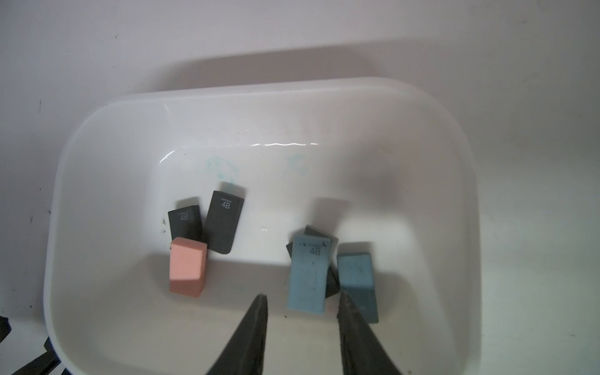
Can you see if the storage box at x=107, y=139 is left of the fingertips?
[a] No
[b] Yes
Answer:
b
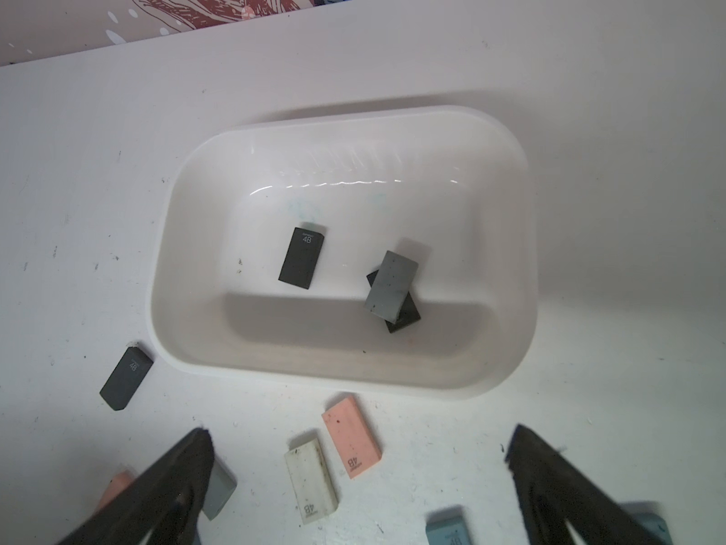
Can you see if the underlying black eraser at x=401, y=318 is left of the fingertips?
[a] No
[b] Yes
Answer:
a
